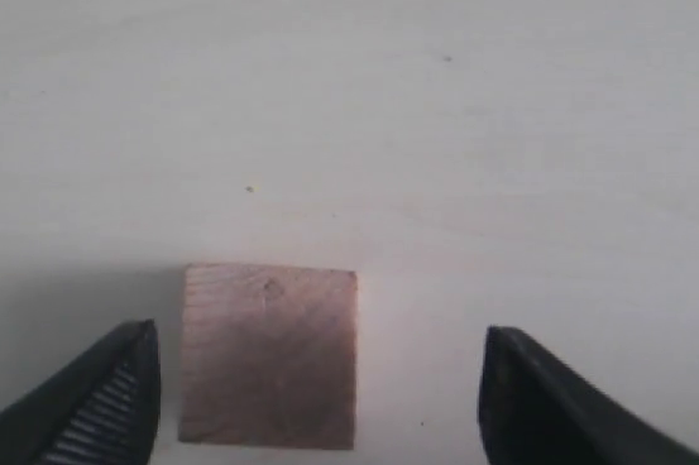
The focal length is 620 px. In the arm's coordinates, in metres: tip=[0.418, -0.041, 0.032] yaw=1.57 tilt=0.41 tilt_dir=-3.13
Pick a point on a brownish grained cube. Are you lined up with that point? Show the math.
Brownish grained cube: pixel (269, 330)
Where the gripper would land: (328, 358)
Error right in the image ≈ -0.013 m
Error up in the image ≈ 0.006 m
Image right, in the arm's axes = (cos(yaw), sin(yaw)) = (cos(1.57), sin(1.57)) = (0.001, 1.000)
Image up, in the arm's axes = (-sin(yaw), cos(yaw)) = (-1.000, 0.001)
Move = error right × image right + error up × image up = -0.013 × (0.001, 1.000) + 0.006 × (-1.000, 0.001) = (-0.006, -0.013) m
New position = tip + move = (0.418, -0.041) + (-0.006, -0.013) = (0.412, -0.054) m
Length of the move = √((-0.006)² + (-0.013)²) = 0.014 m
Lined up (within 0.02 m)? 0.014 < 0.02, so yes
